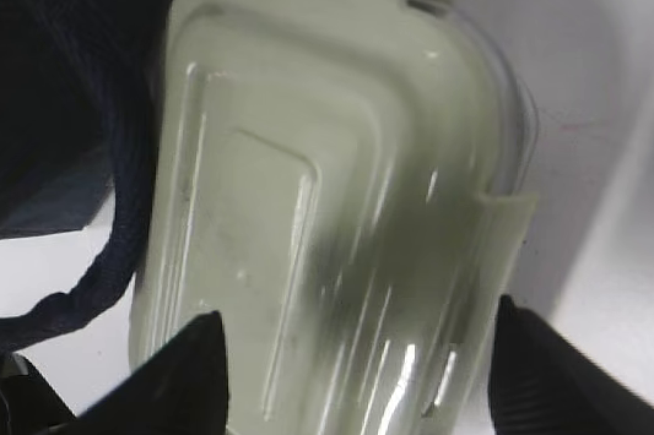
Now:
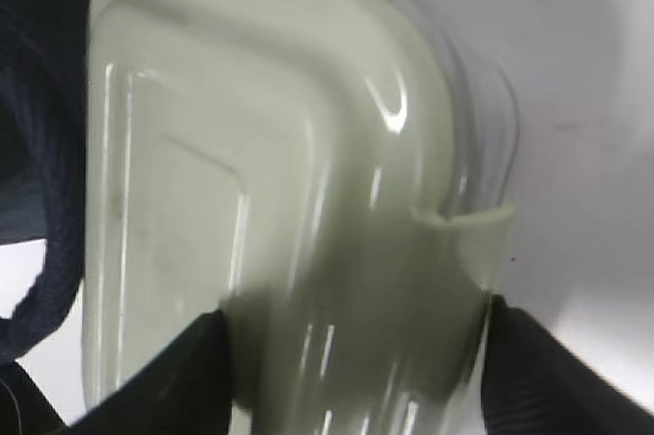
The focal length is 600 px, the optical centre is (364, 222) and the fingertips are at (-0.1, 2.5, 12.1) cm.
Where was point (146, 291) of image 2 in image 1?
[210, 264]
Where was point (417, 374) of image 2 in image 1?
[458, 329]
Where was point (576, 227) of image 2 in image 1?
[581, 213]
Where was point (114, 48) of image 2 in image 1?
[194, 53]
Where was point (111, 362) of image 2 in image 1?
[165, 334]
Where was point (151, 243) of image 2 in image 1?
[216, 222]
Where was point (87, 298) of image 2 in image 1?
[147, 275]
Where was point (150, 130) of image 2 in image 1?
[223, 124]
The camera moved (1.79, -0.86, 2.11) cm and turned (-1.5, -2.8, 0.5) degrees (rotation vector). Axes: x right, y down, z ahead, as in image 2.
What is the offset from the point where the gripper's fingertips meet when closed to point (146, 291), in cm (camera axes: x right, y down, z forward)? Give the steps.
In image 1: (210, 264)
Lens distortion: small
Corrected for the turn = (210, 264) rotated by (1.5, 2.8, -0.5) degrees = (241, 249)
Shift in x = 241 - 146 = 95 px
Pixels from centre = 241 - 364 = -123 px
Depth = (focal length · move right - pixels from centre · move ahead) / shift = (600 · 1.79 - (-123) · 2.11) / 95 = (1074 - (-259.53)) / 95 = 1333.53 / 95 = 14.0 cm
Right of the camera = (x - centre x) · depth / focal length = (146 - 364) · 14.0 / 600 = -5.1 cm
Down from the camera = (y - centre y) · depth / focal length = (291 - 222) · 14.0 / 600 = 1.6 cm
From the fingertips = (right, down, depth) - fingertips = (-5.1, 1.6, 14.0) - (-0.1, 2.5, 12.1) = (-5.0, -0.9, 1.9) cm
Is that point where the fingertips would close? no
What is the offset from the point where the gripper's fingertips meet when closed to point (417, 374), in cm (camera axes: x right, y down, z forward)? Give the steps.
In image 1: (458, 329)
Lens distortion: small
Corrected for the turn = (458, 329) rotated by (1.5, 2.8, -0.5) degrees = (489, 313)
Shift in x = 489 - 417 = 72 px
Pixels from centre = 489 - 364 = 125 px
Depth = (focal length · move right - pixels from centre · move ahead) / shift = (600 · 1.79 - 125 · 2.11) / 72 = (1074 - 263.75) / 72 = 810.25 / 72 = 11.3 cm
Right of the camera = (x - centre x) · depth / focal length = (417 - 364) · 11.3 / 600 = 1.0 cm
Down from the camera = (y - centre y) · depth / focal length = (374 - 222) · 11.3 / 600 = 2.9 cm
From the fingertips = (right, down, depth) - fingertips = (1.0, 2.9, 11.3) - (-0.1, 2.5, 12.1) = (1.1, 0.4, -0.8) cm
Is that point where the fingertips would close? yes
